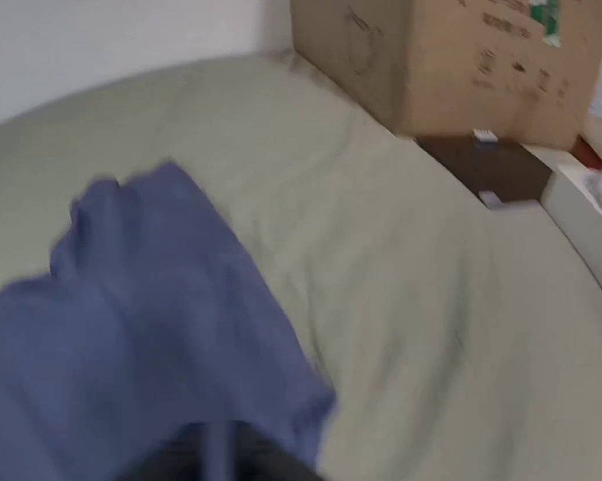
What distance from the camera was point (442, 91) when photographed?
1.515 feet

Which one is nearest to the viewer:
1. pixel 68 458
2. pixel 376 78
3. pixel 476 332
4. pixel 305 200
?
pixel 68 458

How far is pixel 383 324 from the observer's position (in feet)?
0.851

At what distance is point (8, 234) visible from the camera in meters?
0.316

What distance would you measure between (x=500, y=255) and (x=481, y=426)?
0.626 feet

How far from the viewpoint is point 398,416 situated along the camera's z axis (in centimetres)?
20.7

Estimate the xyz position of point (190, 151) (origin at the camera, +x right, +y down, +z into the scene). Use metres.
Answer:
(-0.150, -0.129, 0.437)

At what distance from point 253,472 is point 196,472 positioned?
1.5cm

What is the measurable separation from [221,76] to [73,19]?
48.5 cm

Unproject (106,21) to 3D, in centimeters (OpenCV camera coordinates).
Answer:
(-47.5, -63.8, 67.5)

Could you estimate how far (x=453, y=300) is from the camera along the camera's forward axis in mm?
282

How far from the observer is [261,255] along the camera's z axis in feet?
0.991

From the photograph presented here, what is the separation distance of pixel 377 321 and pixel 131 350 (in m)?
0.190

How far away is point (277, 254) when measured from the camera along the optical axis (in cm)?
30.4

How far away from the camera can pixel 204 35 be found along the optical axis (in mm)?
808

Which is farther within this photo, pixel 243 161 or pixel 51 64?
pixel 51 64

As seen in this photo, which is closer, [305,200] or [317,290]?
[317,290]

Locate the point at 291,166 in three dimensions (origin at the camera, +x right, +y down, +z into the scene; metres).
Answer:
(-0.010, -0.092, 0.411)

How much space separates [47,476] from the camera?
0.120 metres

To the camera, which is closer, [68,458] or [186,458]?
[186,458]

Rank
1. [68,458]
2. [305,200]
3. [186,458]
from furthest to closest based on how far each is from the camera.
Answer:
[305,200] → [68,458] → [186,458]

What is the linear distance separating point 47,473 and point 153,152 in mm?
427

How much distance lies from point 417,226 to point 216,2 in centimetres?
83.6
